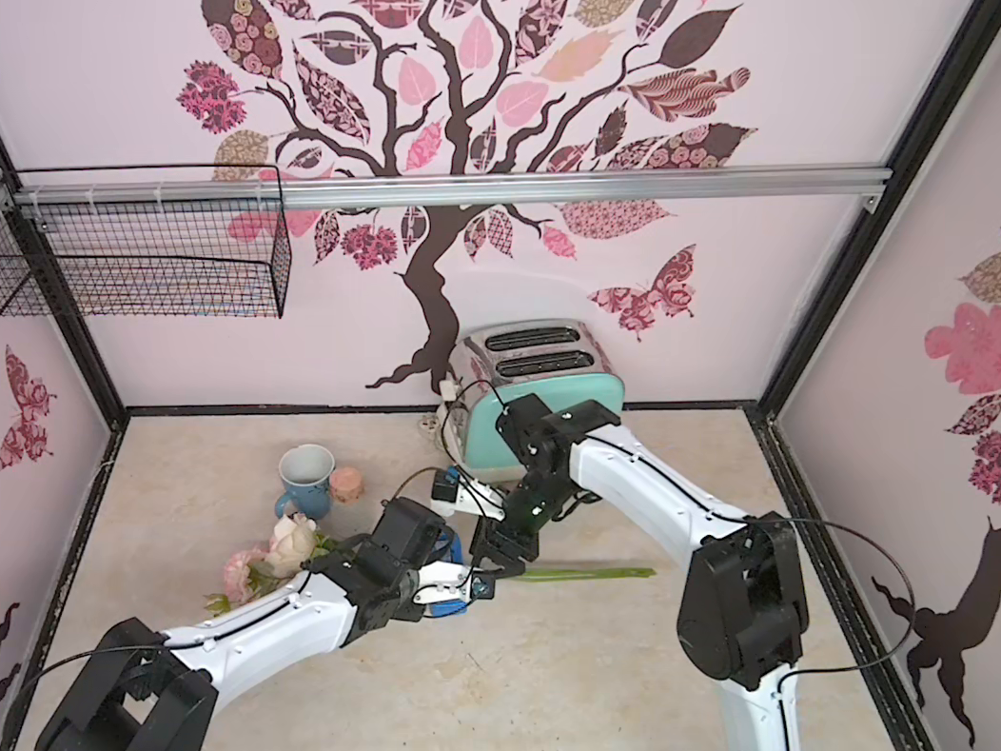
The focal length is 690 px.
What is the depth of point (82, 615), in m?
0.985
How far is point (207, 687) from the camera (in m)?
0.463
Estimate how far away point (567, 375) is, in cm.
102.4
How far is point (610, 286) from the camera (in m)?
1.110
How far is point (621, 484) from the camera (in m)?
0.652
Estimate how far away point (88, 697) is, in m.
0.471
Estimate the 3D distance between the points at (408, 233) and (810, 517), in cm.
80.4
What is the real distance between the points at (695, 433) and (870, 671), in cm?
45.2
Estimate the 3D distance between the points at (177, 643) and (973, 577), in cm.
91.6
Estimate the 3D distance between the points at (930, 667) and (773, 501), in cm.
30.9
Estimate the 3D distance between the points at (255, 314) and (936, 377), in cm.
88.0
